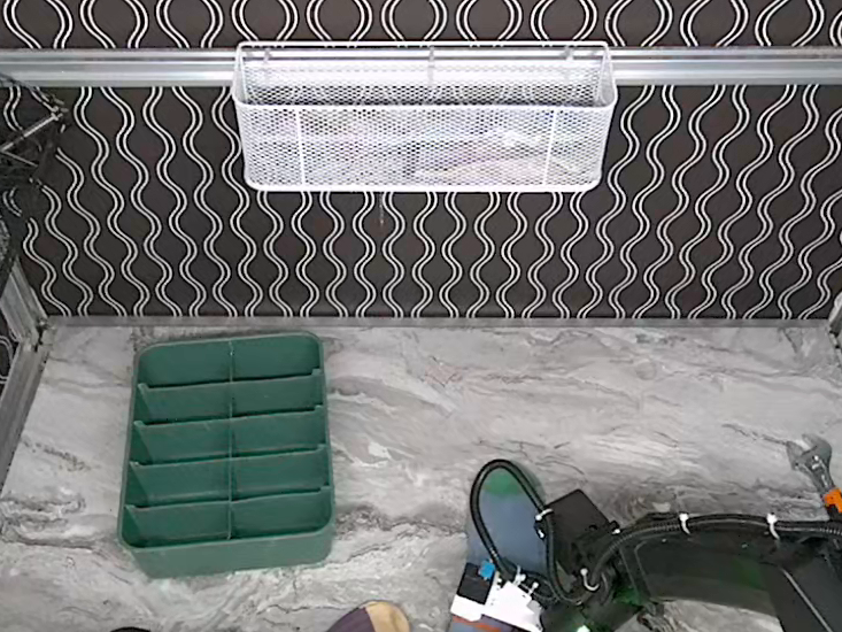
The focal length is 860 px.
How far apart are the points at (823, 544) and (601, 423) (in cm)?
55.8
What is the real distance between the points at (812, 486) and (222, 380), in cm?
74.4
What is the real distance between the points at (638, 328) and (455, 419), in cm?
32.5
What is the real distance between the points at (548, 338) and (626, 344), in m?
0.11
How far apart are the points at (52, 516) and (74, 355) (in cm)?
26.3
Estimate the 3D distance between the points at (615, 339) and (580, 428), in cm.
17.6
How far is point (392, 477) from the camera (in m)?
1.06
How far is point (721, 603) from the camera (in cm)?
62.8
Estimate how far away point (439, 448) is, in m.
1.10
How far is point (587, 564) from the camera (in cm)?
75.5
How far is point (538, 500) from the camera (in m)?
0.84
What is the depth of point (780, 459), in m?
1.09
